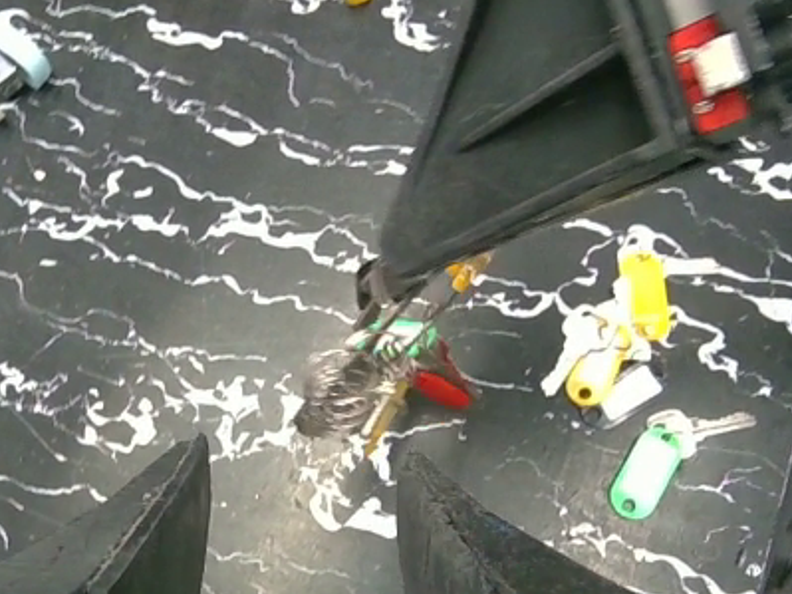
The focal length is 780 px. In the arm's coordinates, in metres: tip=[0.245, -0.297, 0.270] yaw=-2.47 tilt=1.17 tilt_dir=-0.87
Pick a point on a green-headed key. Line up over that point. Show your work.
Green-headed key: at (656, 457)
Where the gripper would land: (339, 550)
Offset right in the picture: about 0.157 m
Offset up in the picture: about 0.042 m
Picture right, in the arm's axes = (cos(yaw), sin(yaw)) = (cos(-2.47), sin(-2.47)) = (-0.783, -0.622)
Picture up, in the arm's axes = (-sin(yaw), cos(yaw)) = (0.622, -0.783)
Move = offset right * picture right + offset up * picture up = 0.157 * (-0.783, -0.622) + 0.042 * (0.622, -0.783) = (-0.097, -0.131) m
New position = tip + move = (0.245, -0.297) + (-0.097, -0.131) = (0.148, -0.428) m
Distance to move = sqrt((-0.097)^2 + (-0.131)^2) = 0.163 m
Lined up before the move (within 0.02 m)? 0.163 >= 0.02, so no
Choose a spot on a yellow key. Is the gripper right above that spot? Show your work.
Yellow key: at (642, 269)
Where the gripper would land: (339, 550)
Offset right in the picture: about 0.162 m
Offset up in the picture: about 0.143 m
Picture right, in the arm's axes = (cos(yaw), sin(yaw)) = (cos(-2.47), sin(-2.47)) = (-0.783, -0.622)
Picture up, in the arm's axes = (-sin(yaw), cos(yaw)) = (0.622, -0.783)
Move = offset right * picture right + offset up * picture up = 0.162 * (-0.783, -0.622) + 0.143 * (0.622, -0.783) = (-0.038, -0.213) m
New position = tip + move = (0.245, -0.297) + (-0.038, -0.213) = (0.207, -0.510) m
Distance to move = sqrt((-0.038)^2 + (-0.213)^2) = 0.216 m
Lined up (within 0.02 m)? 0.216 >= 0.02, so no
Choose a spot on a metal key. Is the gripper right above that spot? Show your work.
Metal key: at (689, 428)
Where the gripper would land: (339, 550)
Offset right in the picture: about 0.176 m
Offset up in the picture: about 0.058 m
Picture right, in the arm's axes = (cos(yaw), sin(yaw)) = (cos(-2.47), sin(-2.47)) = (-0.783, -0.622)
Picture up, in the arm's axes = (-sin(yaw), cos(yaw)) = (0.622, -0.783)
Move = offset right * picture right + offset up * picture up = 0.176 * (-0.783, -0.622) + 0.058 * (0.622, -0.783) = (-0.102, -0.155) m
New position = tip + move = (0.245, -0.297) + (-0.102, -0.155) = (0.143, -0.452) m
Distance to move = sqrt((-0.102)^2 + (-0.155)^2) = 0.186 m
Lined up (within 0.02 m)? 0.186 >= 0.02, so no
